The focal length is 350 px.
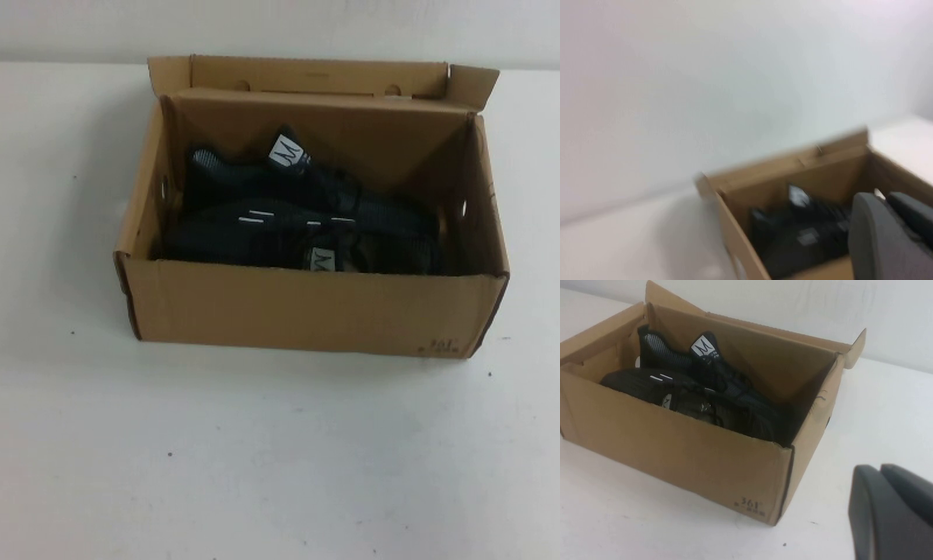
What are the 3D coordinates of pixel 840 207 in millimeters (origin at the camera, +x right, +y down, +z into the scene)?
(163, 102, 602)

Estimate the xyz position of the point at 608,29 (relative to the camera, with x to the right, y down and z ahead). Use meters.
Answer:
(-0.228, -0.199, 0.597)

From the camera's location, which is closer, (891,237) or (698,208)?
(891,237)

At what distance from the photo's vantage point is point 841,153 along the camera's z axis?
2.491 feet

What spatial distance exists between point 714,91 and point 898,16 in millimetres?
496

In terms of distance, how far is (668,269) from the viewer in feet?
2.027

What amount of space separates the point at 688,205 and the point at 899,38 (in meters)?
0.669

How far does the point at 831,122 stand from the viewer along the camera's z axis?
3.102ft

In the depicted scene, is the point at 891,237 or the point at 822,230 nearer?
the point at 891,237

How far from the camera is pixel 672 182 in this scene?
0.810 metres

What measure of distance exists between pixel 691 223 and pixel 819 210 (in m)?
0.277

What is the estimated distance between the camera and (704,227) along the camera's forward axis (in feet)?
2.321

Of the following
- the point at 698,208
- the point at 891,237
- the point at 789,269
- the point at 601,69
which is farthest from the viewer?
the point at 698,208

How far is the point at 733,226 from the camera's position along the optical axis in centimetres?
51.9

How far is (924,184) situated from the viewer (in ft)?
1.833

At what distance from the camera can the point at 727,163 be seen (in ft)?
2.795

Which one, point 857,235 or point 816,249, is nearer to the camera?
point 857,235

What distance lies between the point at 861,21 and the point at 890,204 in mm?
822

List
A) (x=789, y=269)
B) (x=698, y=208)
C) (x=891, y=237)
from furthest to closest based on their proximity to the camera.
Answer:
(x=698, y=208), (x=789, y=269), (x=891, y=237)

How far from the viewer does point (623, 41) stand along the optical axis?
0.618 meters

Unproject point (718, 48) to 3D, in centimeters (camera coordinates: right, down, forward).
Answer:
(-5.2, -19.8, 70.5)

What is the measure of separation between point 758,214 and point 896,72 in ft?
2.098

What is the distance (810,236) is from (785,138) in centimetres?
39.5
